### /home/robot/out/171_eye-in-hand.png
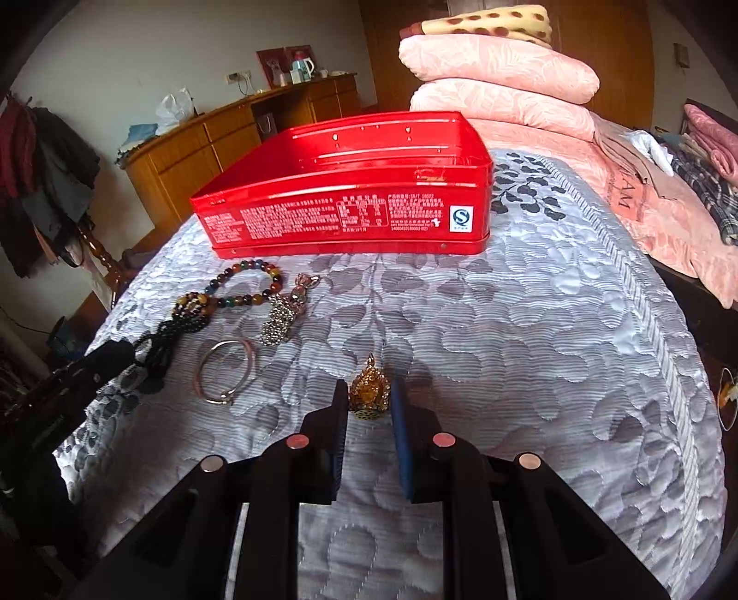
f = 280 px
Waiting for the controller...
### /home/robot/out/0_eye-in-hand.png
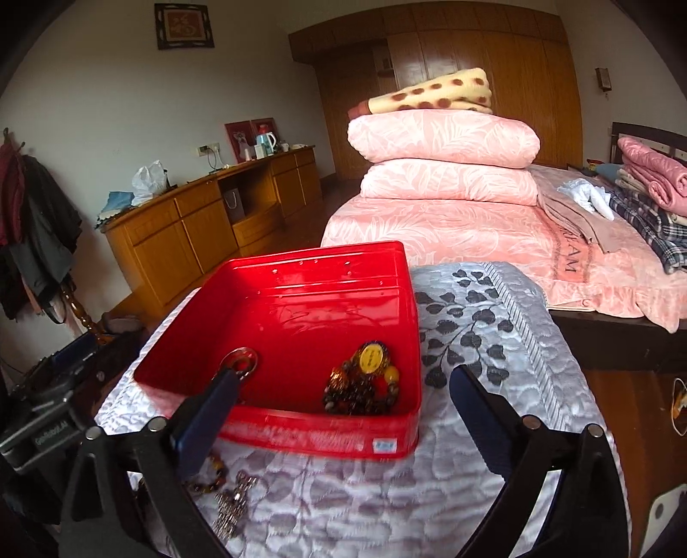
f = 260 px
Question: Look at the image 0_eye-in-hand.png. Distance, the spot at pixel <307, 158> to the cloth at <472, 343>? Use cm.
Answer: 282.6 cm

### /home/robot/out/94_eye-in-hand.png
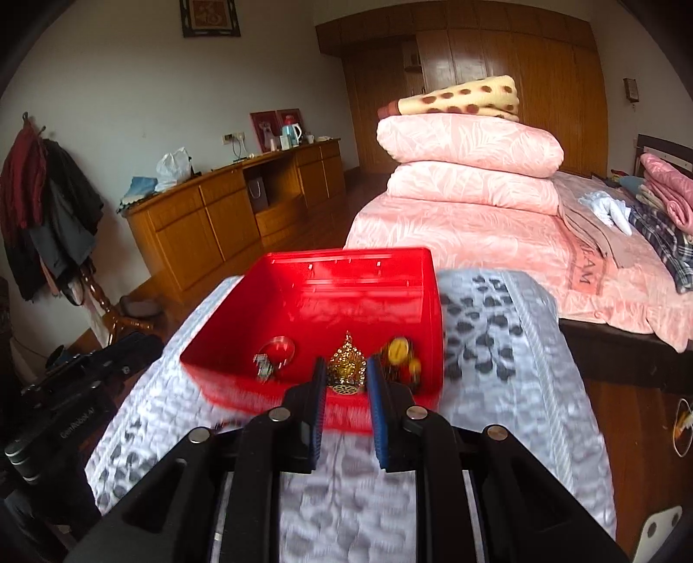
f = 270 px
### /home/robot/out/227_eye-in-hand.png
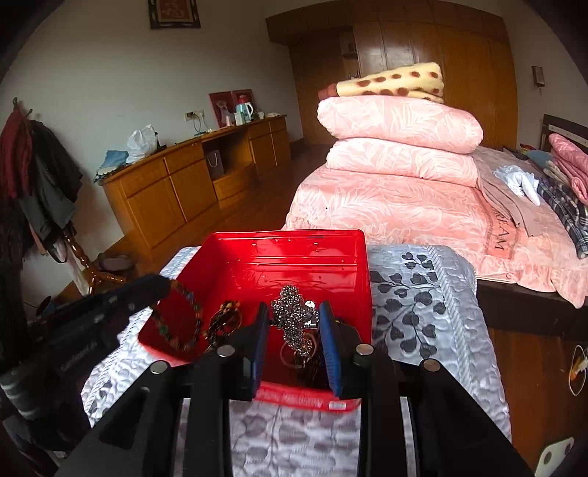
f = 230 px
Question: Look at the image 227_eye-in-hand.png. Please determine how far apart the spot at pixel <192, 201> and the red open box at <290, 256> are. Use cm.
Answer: 158.4 cm

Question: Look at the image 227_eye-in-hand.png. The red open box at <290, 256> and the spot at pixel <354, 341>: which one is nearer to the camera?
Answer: the spot at pixel <354, 341>

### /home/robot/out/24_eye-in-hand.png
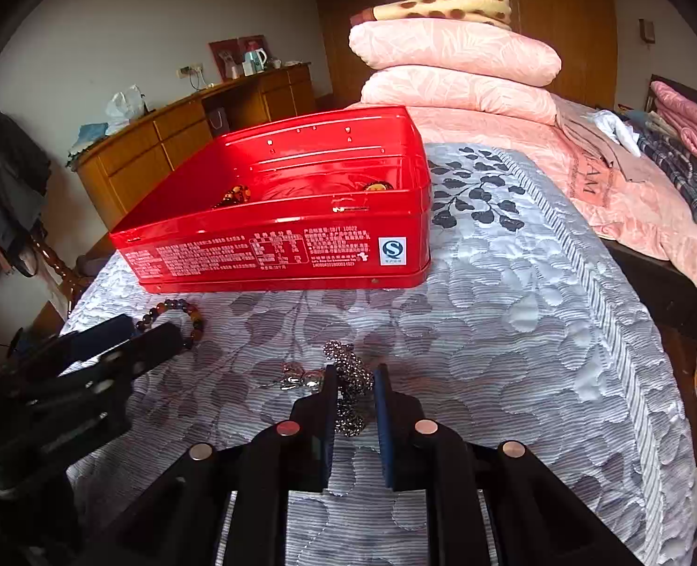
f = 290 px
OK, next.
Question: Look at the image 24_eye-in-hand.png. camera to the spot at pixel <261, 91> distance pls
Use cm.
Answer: 185.0 cm

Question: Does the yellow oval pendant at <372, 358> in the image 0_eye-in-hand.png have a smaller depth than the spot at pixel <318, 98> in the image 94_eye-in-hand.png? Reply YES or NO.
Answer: YES

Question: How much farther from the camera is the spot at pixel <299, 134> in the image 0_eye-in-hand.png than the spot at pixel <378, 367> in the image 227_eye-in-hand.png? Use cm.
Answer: 299.7 cm

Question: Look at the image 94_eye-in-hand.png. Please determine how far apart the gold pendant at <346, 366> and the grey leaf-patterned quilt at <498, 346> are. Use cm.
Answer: 22.6 cm

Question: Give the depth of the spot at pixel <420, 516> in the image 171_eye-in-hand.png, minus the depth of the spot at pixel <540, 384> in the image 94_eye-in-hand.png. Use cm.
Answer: -11.8 cm

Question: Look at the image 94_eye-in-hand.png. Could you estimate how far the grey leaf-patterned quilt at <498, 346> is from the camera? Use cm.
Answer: 26.9 cm

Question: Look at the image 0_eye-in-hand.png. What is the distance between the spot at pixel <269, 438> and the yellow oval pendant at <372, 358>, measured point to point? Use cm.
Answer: 11.4 cm

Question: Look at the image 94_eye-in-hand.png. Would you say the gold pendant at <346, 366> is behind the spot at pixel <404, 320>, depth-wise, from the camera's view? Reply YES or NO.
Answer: NO

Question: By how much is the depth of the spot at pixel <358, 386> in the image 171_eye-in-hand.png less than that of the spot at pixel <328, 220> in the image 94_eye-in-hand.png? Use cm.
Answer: 214.3 cm

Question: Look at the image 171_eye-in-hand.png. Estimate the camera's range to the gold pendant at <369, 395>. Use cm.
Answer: 12.5 cm

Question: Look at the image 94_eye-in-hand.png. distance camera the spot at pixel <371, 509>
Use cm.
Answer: 15.7 cm

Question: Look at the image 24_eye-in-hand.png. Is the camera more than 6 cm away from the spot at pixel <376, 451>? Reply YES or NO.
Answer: YES

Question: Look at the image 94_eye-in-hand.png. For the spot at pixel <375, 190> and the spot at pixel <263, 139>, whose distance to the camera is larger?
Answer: the spot at pixel <375, 190>

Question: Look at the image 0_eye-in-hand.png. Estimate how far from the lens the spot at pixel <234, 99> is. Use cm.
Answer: 202.0 cm

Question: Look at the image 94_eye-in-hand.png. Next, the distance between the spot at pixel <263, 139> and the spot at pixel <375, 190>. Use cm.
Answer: 141.7 cm

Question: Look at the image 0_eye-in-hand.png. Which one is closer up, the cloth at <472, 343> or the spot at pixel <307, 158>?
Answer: the cloth at <472, 343>

